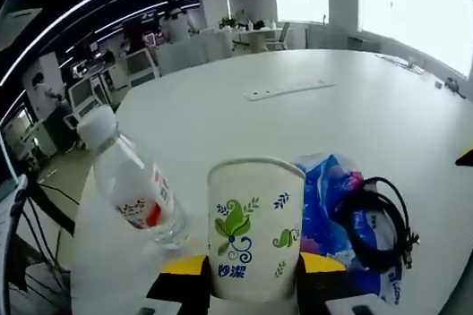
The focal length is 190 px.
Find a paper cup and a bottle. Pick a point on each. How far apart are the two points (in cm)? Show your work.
Paper cup: pixel (254, 192), depth ≈ 10.0 cm
Bottle: pixel (129, 179), depth ≈ 12.3 cm
Difference in the image plane ≈ 9.7 cm
Depth difference = 12.3 − 10.0 = 2.3 cm
Straight-line distance = √(difference in the image plane² + depth difference²) = √(9.7² + 2.3²) = 10.0 cm
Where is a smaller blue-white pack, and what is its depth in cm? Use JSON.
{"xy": [332, 177], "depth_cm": 21.4}
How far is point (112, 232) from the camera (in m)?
0.223
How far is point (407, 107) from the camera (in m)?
0.423
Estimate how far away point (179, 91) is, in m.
0.580
